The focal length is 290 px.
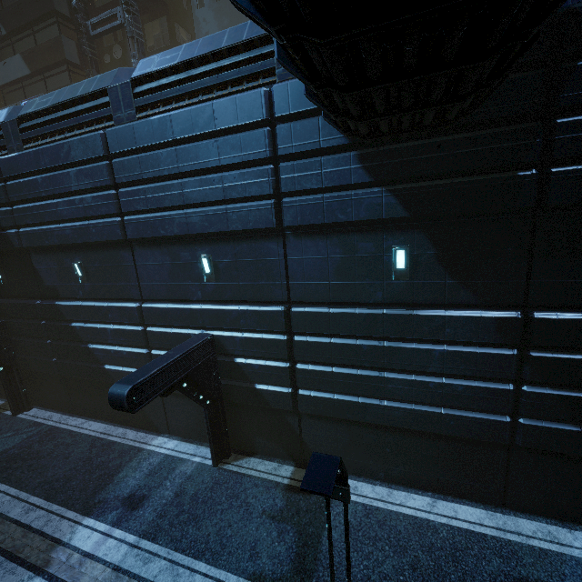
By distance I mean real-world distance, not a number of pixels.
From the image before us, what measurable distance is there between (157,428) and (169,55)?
13968mm

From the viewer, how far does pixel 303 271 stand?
8.62 m

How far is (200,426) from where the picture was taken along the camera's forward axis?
38.4 feet

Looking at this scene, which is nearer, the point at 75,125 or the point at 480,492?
the point at 480,492

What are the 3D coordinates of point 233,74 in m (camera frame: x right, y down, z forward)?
(-1.62, -6.08, 8.16)

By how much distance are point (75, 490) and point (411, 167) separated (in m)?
14.6

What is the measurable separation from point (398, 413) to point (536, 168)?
22.6 feet

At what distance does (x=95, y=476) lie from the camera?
10680 mm

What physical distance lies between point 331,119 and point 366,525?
10609mm

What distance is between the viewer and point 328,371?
8.90m

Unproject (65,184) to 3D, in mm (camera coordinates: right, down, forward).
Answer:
(-8342, -3944, 10742)

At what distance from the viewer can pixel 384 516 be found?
27.5 feet

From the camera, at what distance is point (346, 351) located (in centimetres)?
854

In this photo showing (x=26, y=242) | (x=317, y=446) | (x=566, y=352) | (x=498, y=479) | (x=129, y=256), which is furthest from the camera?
(x=26, y=242)

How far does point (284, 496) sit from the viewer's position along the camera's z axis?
9273 mm

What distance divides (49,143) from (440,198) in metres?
14.1

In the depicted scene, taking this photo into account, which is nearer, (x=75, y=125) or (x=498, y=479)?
(x=498, y=479)

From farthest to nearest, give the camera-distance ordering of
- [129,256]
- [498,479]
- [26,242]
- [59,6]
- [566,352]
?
[59,6]
[26,242]
[129,256]
[498,479]
[566,352]

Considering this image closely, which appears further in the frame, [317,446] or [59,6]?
[59,6]

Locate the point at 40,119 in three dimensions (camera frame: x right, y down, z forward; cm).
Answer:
(-949, -649, 1102)

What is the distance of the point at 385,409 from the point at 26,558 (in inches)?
425

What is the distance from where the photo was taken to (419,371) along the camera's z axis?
799cm

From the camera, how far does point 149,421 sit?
12.7 metres
